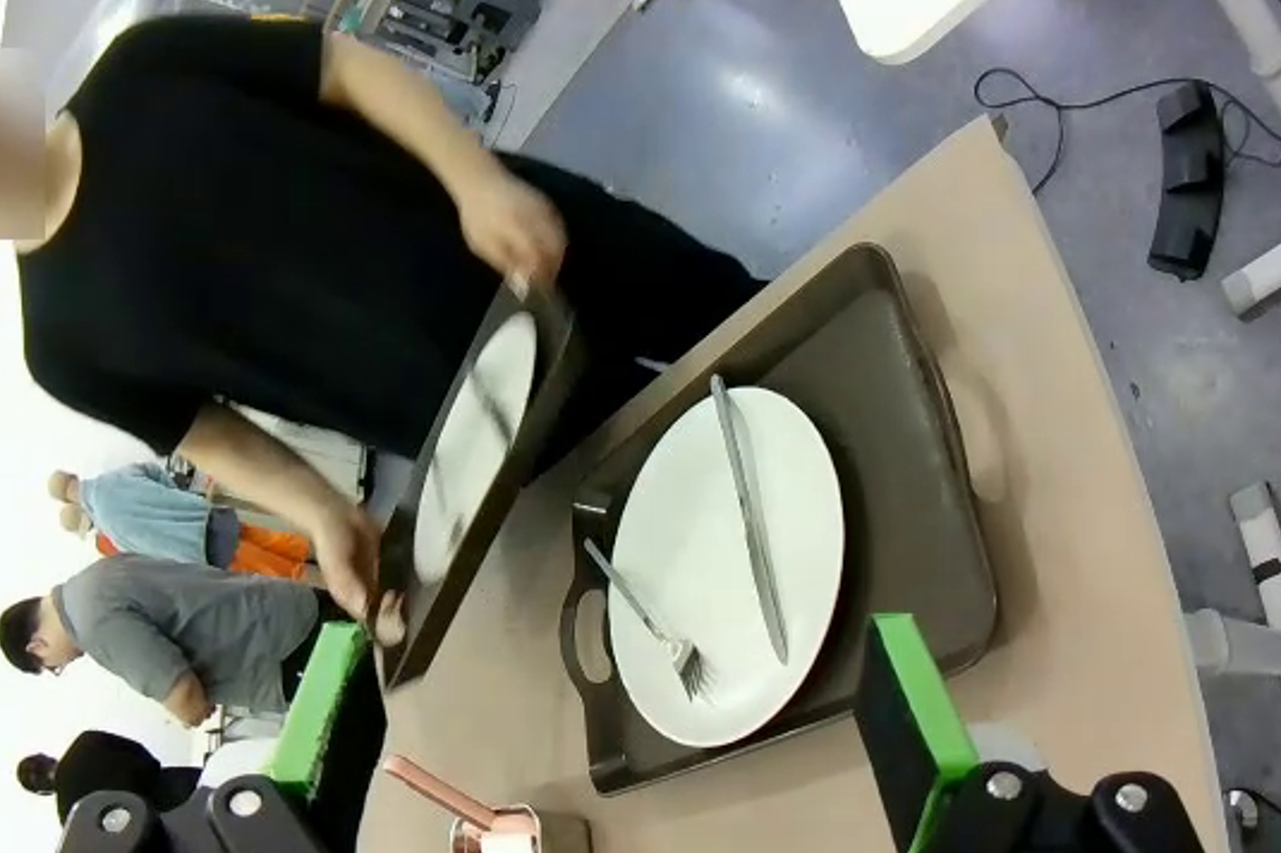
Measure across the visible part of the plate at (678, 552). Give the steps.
Actual size ≈ 25.3 cm
Edge pixels: (709, 745), (745, 390)
Apparent size = √((745 − 709)² + (745 − 390)²) = 357 px
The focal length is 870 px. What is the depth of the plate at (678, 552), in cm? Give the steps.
Depth = focal length × actual size ÷ apparent size = 870 × 25.3 ÷ 357 = 61.7 cm
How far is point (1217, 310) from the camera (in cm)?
113.6
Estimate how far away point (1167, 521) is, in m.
1.138
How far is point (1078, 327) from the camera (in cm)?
43.7
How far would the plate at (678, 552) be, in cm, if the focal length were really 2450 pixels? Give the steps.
Depth = focal length × actual size ÷ apparent size = 2450 × 25.3 ÷ 357 = 173.6 cm
